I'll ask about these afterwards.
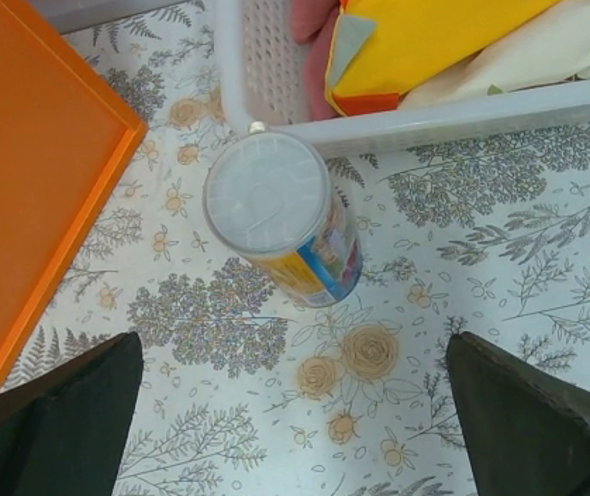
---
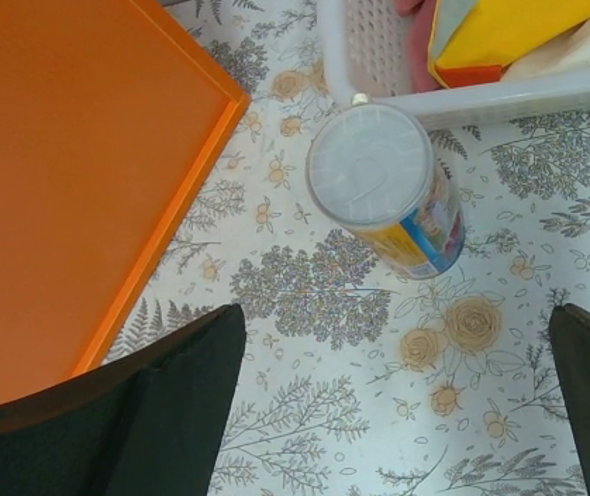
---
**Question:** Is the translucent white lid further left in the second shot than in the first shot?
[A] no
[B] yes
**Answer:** [A] no

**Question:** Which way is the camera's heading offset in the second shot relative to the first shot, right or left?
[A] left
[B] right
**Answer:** [A] left

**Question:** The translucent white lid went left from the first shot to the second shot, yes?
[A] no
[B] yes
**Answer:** [A] no

